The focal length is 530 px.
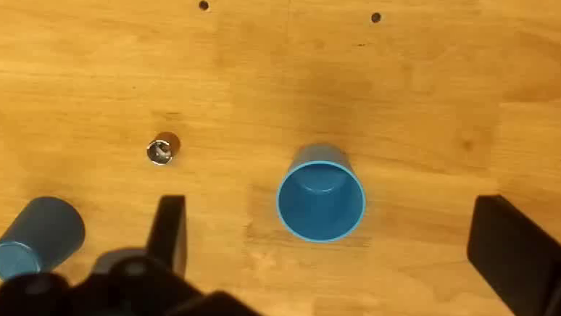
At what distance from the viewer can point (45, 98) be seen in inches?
21.38

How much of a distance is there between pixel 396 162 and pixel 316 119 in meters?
0.089

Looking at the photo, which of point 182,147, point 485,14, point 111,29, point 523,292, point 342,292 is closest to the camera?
point 523,292

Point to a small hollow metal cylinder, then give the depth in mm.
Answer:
[164, 148], 534 mm

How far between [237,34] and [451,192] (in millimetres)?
261

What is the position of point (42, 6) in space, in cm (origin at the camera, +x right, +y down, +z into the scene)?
(-23.6, -15.0, 50.9)

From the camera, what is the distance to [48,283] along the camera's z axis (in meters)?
0.102

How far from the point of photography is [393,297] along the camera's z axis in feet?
1.924

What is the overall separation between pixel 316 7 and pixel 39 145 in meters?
0.329

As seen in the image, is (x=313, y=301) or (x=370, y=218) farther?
(x=313, y=301)

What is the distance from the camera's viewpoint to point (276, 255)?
1.910 feet

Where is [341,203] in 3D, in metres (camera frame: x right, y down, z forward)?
(0.058, 0.043, 0.513)

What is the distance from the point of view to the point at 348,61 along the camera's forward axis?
0.504 m

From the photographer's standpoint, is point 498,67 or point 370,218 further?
point 370,218

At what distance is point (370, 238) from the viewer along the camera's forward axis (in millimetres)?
564

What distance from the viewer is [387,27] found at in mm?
490

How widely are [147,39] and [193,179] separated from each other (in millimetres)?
152

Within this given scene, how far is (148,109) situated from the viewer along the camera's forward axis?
0.538 meters
